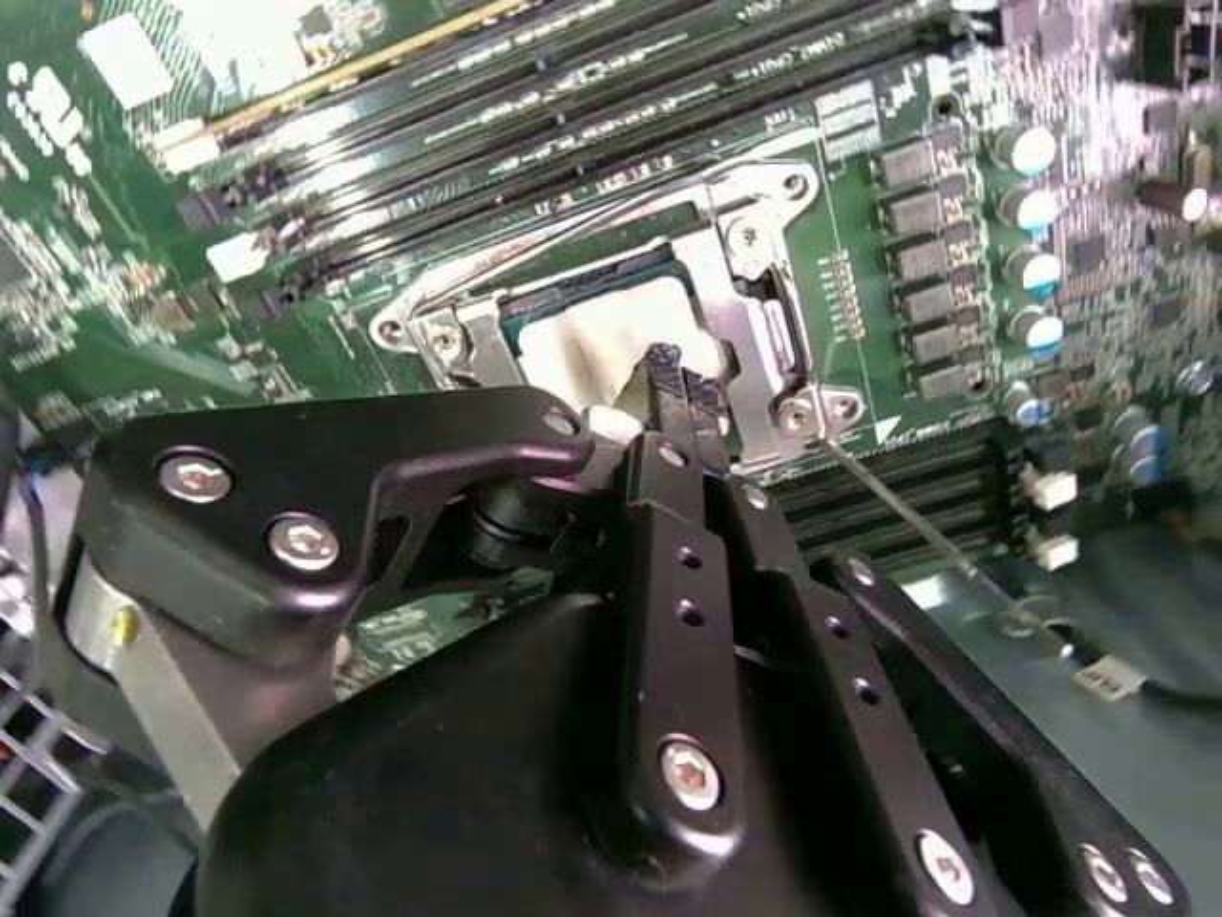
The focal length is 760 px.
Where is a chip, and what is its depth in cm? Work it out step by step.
Pixel: (909, 163)
Endpoints: (878, 173), (931, 157)
Span in the image = sqrt((931 - 878)^2 + (173 - 157)^2) = 55 px
Physical span: about 1.1 cm
Distance from the camera = focal length * physical span / span in the image = 760 * 1.1 / 55 = 15.2 cm
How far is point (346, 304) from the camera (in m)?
0.170
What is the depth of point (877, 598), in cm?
11.2
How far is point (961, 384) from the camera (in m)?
0.179
